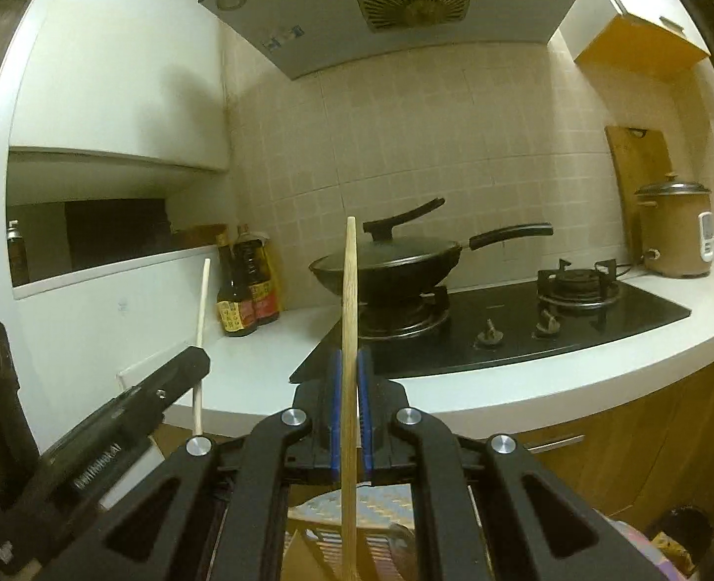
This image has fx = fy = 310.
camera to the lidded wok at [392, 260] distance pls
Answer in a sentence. The lidded wok at [392, 260] sits about 497 millimeters away.
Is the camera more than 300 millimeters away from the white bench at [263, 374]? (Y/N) Y.
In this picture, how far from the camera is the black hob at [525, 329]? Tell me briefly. 452 millimeters or so.
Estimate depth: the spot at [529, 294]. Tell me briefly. About 629 millimeters.
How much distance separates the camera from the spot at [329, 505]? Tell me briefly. About 315 millimeters from the camera.
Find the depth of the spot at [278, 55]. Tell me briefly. Around 663 millimeters.
